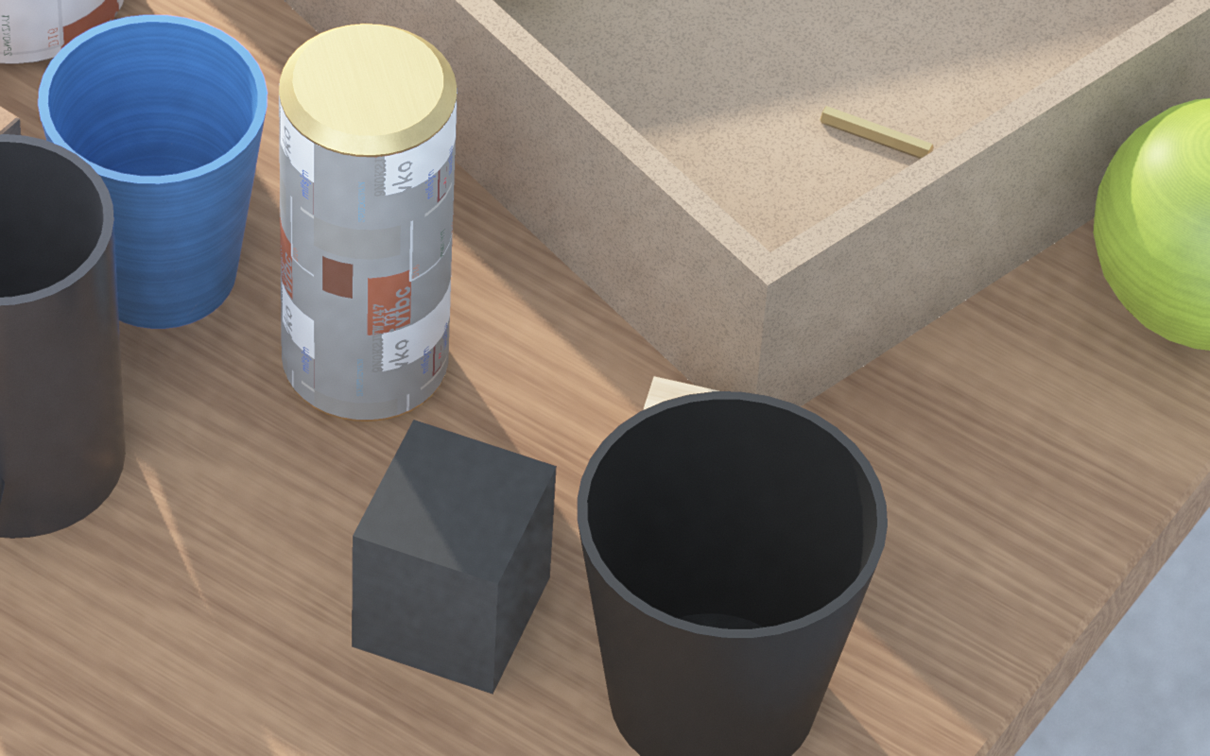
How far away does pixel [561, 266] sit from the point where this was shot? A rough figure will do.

5 ft

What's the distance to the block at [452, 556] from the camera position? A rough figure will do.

5 ft

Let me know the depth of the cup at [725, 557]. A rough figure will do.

5 ft

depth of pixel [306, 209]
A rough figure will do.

5 ft

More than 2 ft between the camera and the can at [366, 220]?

yes

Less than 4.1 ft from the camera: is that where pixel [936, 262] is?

no

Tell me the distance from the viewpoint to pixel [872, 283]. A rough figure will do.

5 ft

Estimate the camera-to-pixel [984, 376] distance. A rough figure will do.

5 ft

